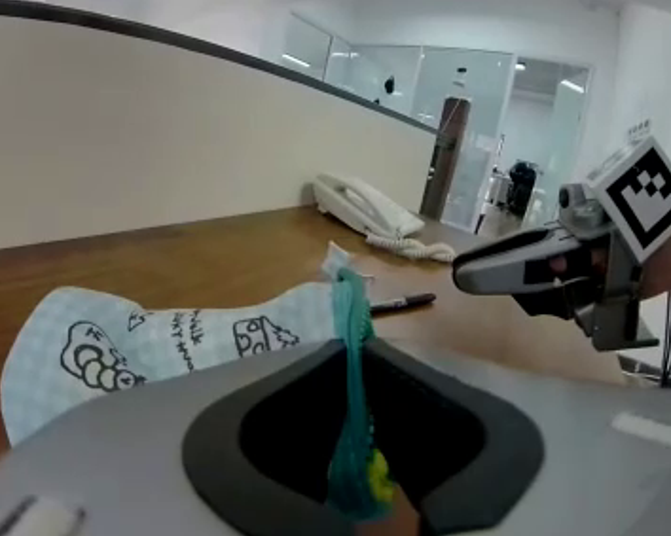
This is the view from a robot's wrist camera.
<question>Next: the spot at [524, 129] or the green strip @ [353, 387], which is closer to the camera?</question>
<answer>The green strip @ [353, 387].</answer>
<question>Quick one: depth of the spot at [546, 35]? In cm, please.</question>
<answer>208.6 cm.</answer>
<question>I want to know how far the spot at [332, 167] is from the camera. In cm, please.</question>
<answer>64.2 cm.</answer>
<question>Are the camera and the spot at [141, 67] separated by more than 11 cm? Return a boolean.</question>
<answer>True</answer>
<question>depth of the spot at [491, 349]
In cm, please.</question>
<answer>28.3 cm.</answer>
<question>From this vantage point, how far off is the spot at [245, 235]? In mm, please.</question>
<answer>424 mm.</answer>
